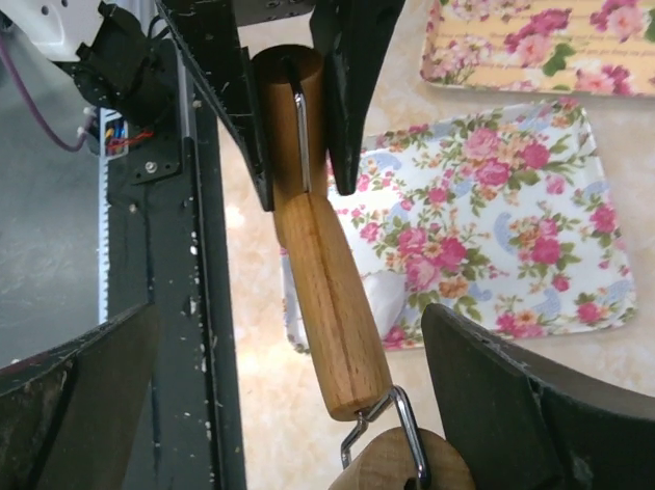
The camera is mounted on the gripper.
Operator: Compute the lateral displacement of the wooden roller at pixel (351, 369) from the center of the fingertips.
Robot: right 1.9 cm
